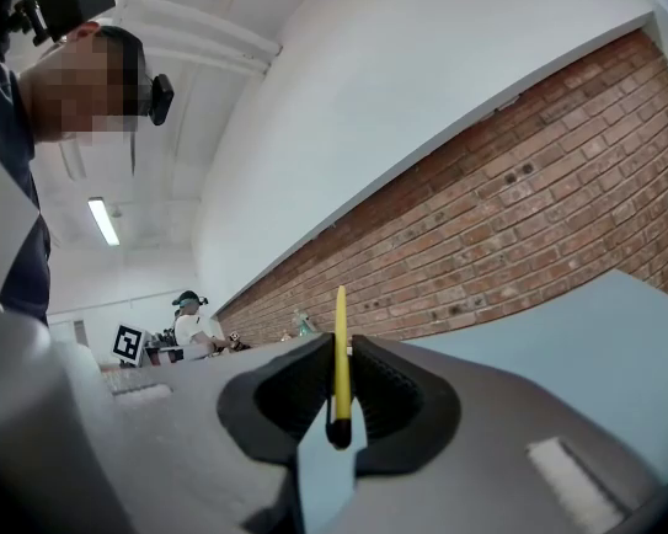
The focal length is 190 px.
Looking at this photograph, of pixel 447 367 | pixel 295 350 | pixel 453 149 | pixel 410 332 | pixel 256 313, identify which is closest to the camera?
pixel 447 367

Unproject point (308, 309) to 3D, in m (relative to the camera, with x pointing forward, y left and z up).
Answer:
(1.252, 0.173, -0.286)

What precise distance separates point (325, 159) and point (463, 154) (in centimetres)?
56.0

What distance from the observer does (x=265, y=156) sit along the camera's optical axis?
1065 mm

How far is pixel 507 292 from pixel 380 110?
798mm

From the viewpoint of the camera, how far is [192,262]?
3.417 metres

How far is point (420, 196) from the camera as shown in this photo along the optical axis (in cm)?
64.9

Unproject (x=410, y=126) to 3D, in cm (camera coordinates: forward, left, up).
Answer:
(48.7, -25.1, 46.0)

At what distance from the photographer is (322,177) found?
0.778 metres

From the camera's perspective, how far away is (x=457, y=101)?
37.0 cm

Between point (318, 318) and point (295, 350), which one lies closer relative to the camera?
point (295, 350)

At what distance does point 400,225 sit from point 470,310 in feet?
1.424

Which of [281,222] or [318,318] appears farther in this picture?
[318,318]

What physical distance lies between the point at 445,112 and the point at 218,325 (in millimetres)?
4252

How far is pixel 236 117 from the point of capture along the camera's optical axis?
4.285ft

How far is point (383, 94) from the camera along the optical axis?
50.7 centimetres

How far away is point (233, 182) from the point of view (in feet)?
4.809

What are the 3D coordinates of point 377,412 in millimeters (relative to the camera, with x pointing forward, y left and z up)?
(85, -21, -77)

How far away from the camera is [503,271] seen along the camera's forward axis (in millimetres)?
507

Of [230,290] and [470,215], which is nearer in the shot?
[470,215]

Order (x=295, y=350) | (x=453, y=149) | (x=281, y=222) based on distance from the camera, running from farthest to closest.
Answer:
(x=281, y=222), (x=453, y=149), (x=295, y=350)

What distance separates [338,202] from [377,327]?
0.628 metres

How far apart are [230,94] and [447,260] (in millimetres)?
2182
